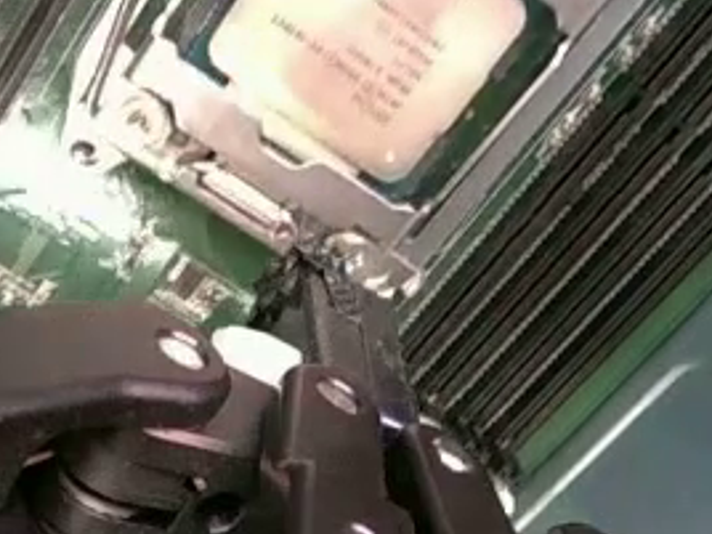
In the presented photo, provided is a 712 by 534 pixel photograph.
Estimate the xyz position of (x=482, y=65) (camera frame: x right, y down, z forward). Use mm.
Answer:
(21, -34, 191)

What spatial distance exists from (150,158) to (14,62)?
29 millimetres

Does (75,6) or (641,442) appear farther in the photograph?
(641,442)

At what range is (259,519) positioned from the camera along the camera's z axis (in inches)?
3.99

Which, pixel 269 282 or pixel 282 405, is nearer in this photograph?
pixel 282 405

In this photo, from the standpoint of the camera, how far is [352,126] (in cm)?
19.2

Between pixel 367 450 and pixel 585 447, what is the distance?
0.124 meters

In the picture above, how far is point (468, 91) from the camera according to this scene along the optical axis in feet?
0.632

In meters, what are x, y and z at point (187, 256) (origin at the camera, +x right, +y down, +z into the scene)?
(-0.033, -0.002, 0.207)

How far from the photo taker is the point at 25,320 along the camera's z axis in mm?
105

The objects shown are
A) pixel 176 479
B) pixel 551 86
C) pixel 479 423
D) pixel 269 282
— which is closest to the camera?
pixel 176 479

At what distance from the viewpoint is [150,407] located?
106 millimetres

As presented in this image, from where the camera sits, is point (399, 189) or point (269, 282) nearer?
point (269, 282)

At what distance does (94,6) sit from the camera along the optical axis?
18.4 centimetres

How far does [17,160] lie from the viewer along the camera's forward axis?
0.195 metres

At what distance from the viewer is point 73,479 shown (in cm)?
10.8

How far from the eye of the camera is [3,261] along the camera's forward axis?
0.203 meters

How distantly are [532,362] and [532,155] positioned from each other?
0.144ft

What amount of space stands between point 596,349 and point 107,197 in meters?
0.104

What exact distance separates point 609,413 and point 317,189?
0.082 m

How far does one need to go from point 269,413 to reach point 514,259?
0.100 meters

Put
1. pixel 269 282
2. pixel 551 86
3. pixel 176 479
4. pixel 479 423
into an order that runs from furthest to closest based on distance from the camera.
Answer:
pixel 479 423
pixel 551 86
pixel 269 282
pixel 176 479

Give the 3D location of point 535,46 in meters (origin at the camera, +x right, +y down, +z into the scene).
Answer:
(0.031, -0.038, 0.195)
